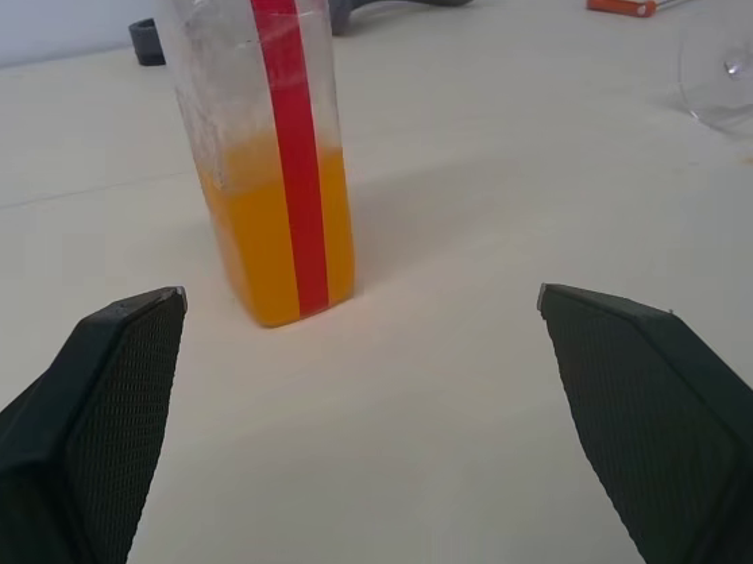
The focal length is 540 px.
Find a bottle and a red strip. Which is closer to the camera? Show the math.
Bottle: pixel (242, 19), depth: about 14.6 cm
Red strip: pixel (304, 207), depth: about 17.7 cm
Comparison: 14.6 < 17.7
Answer: bottle
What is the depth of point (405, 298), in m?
0.21
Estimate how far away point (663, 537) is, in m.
0.07
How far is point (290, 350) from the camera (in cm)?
19.0
